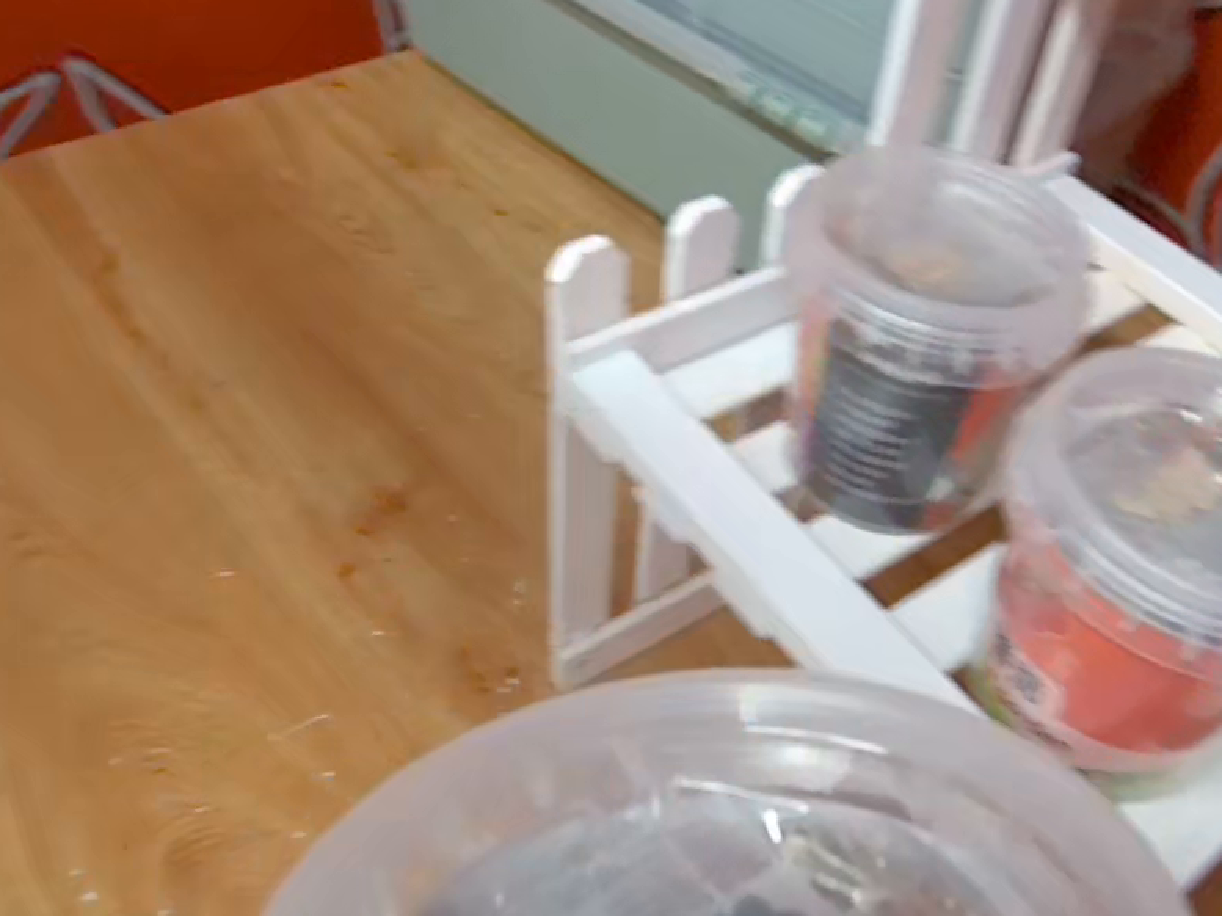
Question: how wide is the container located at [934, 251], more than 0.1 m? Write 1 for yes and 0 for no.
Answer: 0

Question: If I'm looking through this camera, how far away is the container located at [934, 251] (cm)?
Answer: The container located at [934, 251] sits about 24.4 cm away.

